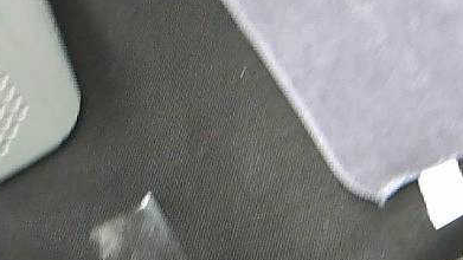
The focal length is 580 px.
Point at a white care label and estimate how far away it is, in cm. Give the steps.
Location: (444, 190)
Endpoints: (432, 166), (456, 218)
Apparent size = sqrt((456 - 432)^2 + (218 - 166)^2) = 57 px
True size ≈ 3.7 cm
Depth = focal length * true size / apparent size = 580 * 3.7 / 57 = 37.6 cm
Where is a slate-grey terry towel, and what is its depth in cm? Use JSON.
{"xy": [424, 41], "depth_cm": 43.4}
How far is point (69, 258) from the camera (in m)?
0.367
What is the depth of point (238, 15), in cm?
45.2
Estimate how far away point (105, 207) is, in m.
0.382
